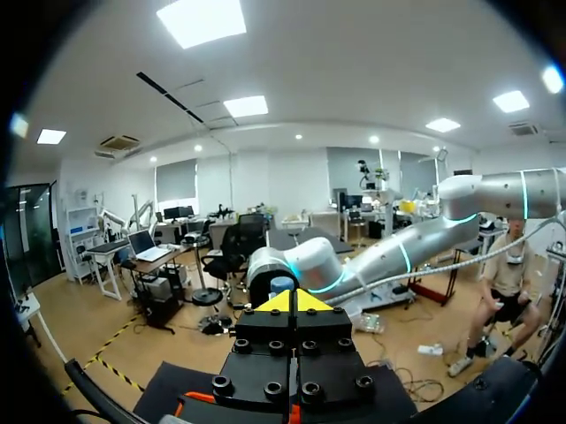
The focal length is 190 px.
Input: What's the camera's distance to the point at (287, 97)? No need to be exact.
Output: 2.2 m
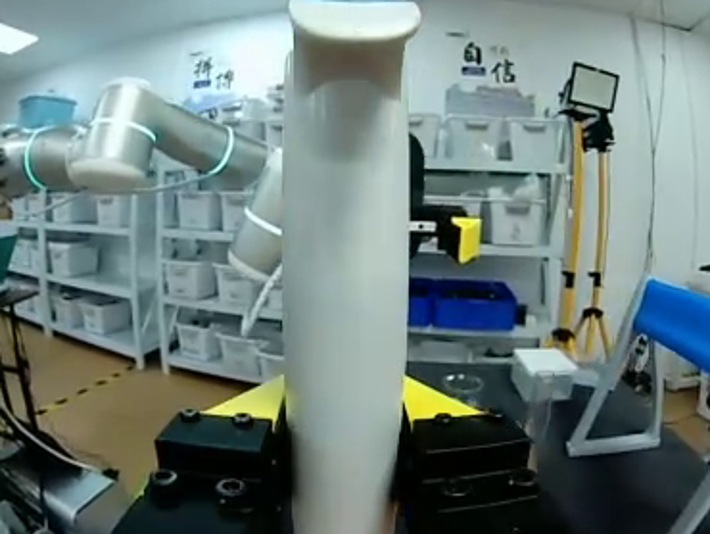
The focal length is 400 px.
Input: What's the camera's distance to the point at (492, 79)? No need to be exact.
Output: 2.3 m
